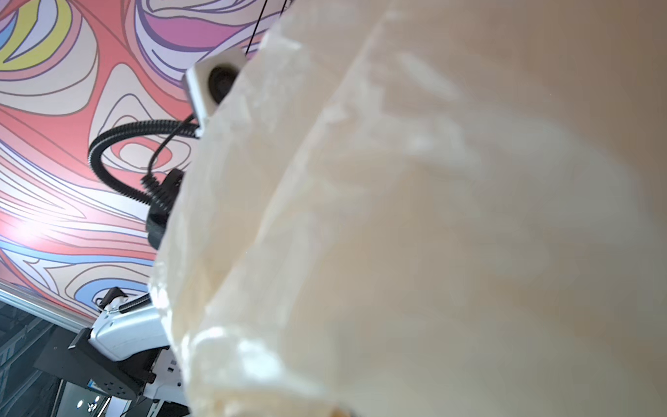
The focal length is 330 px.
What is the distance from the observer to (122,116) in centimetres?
64.3

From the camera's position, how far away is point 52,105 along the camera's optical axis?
61.3cm

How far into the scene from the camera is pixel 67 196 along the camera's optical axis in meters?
0.659

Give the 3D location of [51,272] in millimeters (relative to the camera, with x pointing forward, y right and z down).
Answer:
(693, -695, 148)

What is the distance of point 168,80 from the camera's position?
25.34 inches

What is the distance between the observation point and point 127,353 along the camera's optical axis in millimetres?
342

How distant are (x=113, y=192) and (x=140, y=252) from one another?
0.146 meters

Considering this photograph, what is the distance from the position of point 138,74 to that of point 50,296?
566 millimetres

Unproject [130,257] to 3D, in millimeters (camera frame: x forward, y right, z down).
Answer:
(714, -492, 110)

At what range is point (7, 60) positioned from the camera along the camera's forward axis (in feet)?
1.902

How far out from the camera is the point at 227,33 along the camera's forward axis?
0.644 meters

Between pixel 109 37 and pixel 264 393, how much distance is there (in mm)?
785

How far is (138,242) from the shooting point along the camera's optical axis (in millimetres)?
709

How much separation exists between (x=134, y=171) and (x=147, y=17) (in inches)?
11.60

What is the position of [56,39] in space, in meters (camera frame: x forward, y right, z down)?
(0.589, -0.564, -0.324)

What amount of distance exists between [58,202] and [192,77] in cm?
75.5

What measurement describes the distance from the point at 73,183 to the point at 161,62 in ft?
1.072

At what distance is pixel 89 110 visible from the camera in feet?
2.064
